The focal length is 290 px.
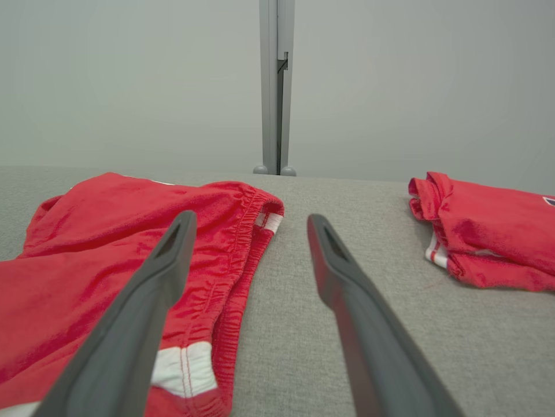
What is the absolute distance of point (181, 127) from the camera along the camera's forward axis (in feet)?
2.20

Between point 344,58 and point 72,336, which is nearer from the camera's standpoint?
point 72,336

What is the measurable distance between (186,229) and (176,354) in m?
0.09

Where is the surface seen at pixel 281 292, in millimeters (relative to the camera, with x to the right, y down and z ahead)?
(3, 64, 219)

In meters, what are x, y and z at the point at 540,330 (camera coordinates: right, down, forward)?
(0.183, 0.085, 0.201)

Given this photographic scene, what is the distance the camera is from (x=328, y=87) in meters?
0.58

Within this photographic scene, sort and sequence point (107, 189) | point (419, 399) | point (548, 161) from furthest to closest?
1. point (548, 161)
2. point (107, 189)
3. point (419, 399)

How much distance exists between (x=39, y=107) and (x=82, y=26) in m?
0.27

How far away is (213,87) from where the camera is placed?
61.0 cm

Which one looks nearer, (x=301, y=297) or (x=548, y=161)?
(x=301, y=297)

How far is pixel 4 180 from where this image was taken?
391 millimetres

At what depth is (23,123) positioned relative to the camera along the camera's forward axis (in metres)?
0.72

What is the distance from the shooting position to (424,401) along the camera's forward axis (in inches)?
2.11

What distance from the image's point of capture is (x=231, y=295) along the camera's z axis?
0.660 feet

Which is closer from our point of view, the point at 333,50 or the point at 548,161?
the point at 333,50

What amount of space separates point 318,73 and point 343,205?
0.36 metres

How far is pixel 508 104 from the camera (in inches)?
22.16

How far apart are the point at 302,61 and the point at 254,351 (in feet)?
1.80

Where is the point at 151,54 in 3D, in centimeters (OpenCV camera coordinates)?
(-27.5, -33.8, 58.5)

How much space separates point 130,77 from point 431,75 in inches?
25.20

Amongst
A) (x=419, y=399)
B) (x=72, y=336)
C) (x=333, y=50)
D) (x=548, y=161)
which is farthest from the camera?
(x=548, y=161)

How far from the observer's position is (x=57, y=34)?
1.910 feet

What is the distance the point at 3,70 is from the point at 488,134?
1157mm
